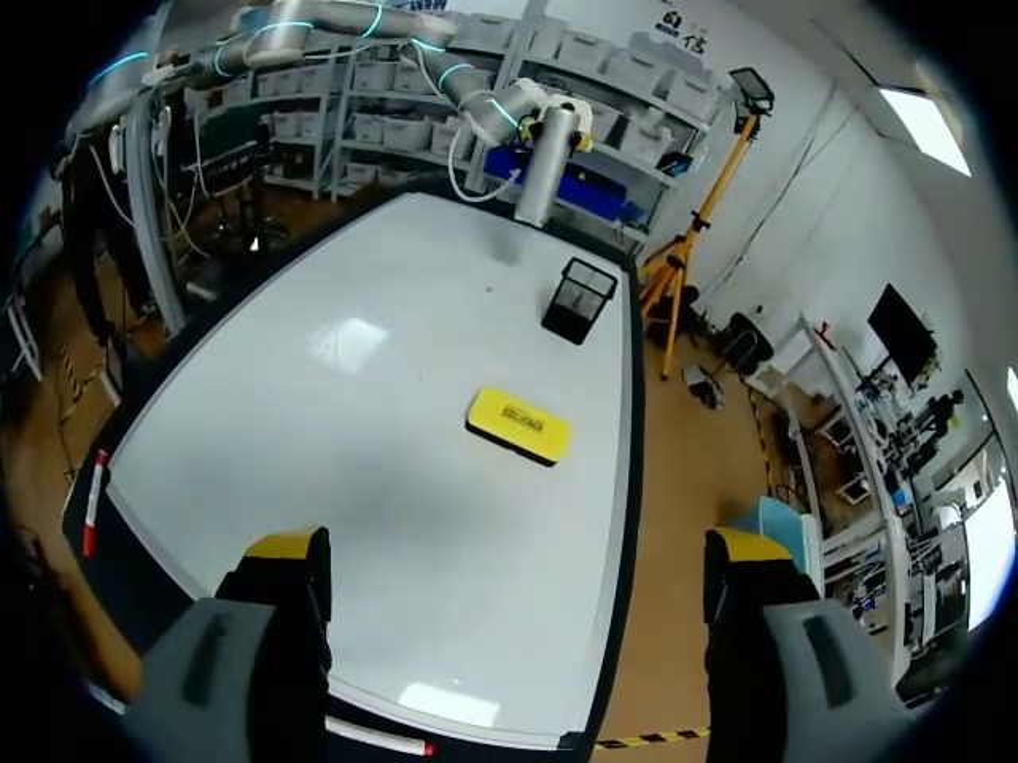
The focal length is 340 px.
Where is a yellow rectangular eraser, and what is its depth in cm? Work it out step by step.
Position in the image: (500, 417)
Opposite edges: (473, 405), (567, 448)
Apparent size = sqrt((567 - 473)^2 + (448 - 405)^2) = 103 px
True size ≈ 11.0 cm
Distance = focal length * true size / apparent size = 340 * 11.0 / 103 = 36.3 cm
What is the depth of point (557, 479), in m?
0.352
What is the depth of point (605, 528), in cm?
33.0
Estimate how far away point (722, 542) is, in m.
0.074
